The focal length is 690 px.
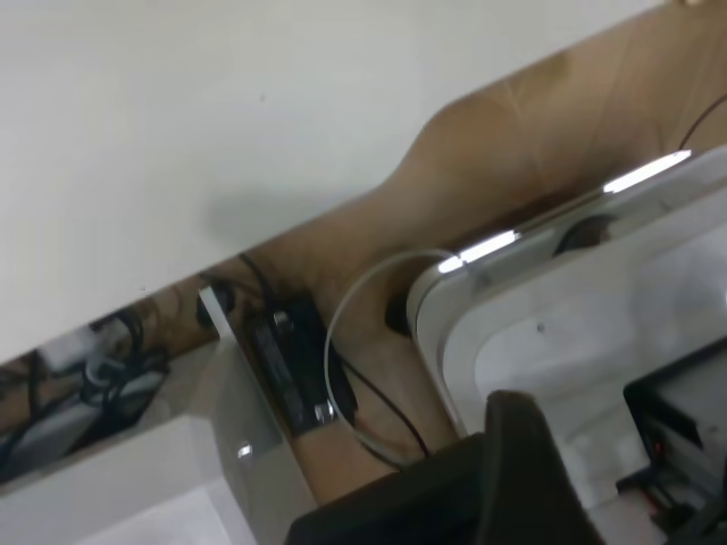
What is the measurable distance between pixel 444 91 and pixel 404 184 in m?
0.890

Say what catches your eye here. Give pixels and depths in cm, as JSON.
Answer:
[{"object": "table", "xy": [228, 112], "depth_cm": 37.5}]

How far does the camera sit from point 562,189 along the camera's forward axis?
1.324m

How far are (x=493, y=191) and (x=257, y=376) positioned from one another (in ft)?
1.809

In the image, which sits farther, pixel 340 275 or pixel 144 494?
pixel 340 275

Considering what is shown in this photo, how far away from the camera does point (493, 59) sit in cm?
38.6

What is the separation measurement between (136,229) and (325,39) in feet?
0.475

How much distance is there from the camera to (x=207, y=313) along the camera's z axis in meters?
1.179

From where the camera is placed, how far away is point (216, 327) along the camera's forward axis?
3.816 feet

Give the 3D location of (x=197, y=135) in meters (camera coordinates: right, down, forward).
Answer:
(-0.093, -0.078, 0.375)

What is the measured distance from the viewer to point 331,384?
127.3 cm

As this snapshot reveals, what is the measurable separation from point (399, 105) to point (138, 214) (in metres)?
0.154

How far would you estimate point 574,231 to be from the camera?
3.317 ft

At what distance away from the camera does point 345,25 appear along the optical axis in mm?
374

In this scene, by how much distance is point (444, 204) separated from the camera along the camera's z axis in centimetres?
129.1

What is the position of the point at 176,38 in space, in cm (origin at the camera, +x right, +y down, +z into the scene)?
(-10.1, -12.7, 36.5)

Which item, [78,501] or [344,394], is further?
[344,394]

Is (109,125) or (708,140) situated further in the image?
(708,140)
